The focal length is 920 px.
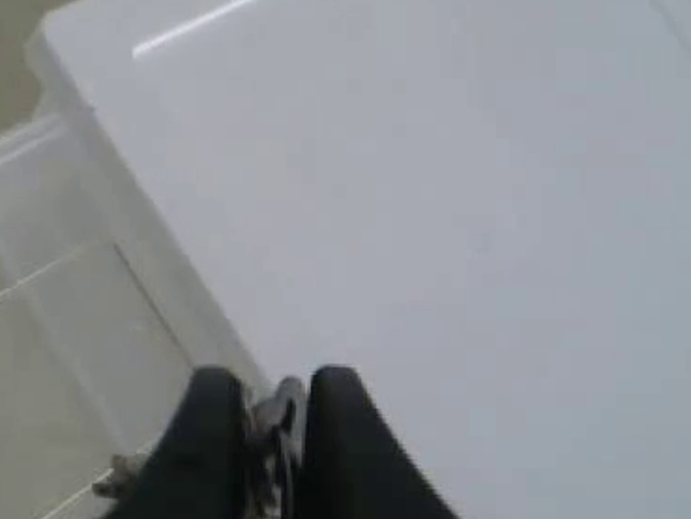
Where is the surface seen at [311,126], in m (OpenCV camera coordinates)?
(-0.010, -0.040, 0.277)

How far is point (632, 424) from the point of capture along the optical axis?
0.995 feet

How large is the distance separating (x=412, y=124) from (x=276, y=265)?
2.80 inches

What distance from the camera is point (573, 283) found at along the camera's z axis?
30.9 centimetres

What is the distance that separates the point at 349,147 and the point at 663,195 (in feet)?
0.415

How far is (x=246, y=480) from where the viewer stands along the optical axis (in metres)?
0.095

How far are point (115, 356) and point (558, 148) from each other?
0.257 m

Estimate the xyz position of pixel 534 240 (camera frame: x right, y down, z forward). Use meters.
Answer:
(0.061, -0.006, 0.306)

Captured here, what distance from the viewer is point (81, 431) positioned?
0.453m

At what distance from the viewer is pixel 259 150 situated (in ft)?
0.873

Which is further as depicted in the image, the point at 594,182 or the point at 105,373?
the point at 105,373

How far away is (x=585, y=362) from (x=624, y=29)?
0.443 ft

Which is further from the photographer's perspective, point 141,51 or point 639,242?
point 639,242

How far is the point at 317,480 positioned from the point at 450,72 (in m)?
0.236

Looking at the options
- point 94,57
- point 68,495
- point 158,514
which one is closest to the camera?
point 158,514

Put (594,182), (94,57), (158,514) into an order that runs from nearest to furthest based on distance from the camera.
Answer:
1. (158,514)
2. (94,57)
3. (594,182)

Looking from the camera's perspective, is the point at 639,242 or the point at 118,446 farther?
the point at 118,446

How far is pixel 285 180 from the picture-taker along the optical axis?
0.878ft

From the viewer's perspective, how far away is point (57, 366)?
1.496ft

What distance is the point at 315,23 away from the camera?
288 mm

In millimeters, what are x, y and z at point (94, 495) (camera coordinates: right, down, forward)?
(-120, 113, 447)

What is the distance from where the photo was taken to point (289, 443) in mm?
102

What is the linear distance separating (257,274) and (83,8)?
8.9 cm
